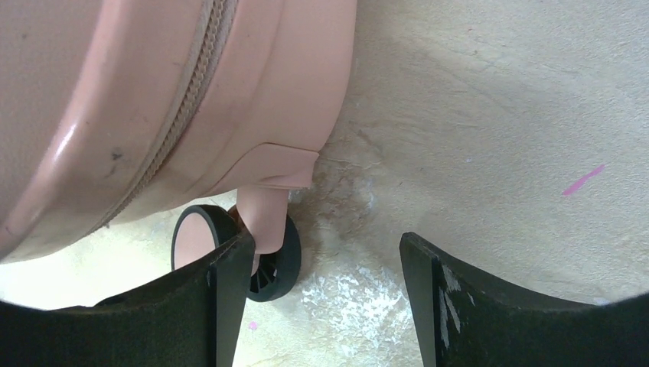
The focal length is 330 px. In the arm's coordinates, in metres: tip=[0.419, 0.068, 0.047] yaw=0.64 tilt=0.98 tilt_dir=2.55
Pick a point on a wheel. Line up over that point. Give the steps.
Wheel: at (273, 280)
Where the gripper would land: (352, 242)
Offset right in the picture ≈ -0.037 m
Offset up in the picture ≈ -0.020 m
Picture right, in the arm's axes = (cos(yaw), sin(yaw)) = (cos(0.64), sin(0.64)) = (0.802, 0.597)
Picture up, in the arm's axes = (-sin(yaw), cos(yaw)) = (-0.597, 0.802)
Move = offset right * picture right + offset up * picture up = -0.037 * (0.802, 0.597) + (-0.020) * (-0.597, 0.802) = (-0.018, -0.038) m
New position = tip + move = (0.419, 0.068) + (-0.018, -0.038) = (0.401, 0.030) m
Distance to move = sqrt((-0.018)^2 + (-0.038)^2) = 0.042 m
Lined up to begin with (within 0.02 m)? 0.042 >= 0.02, so no
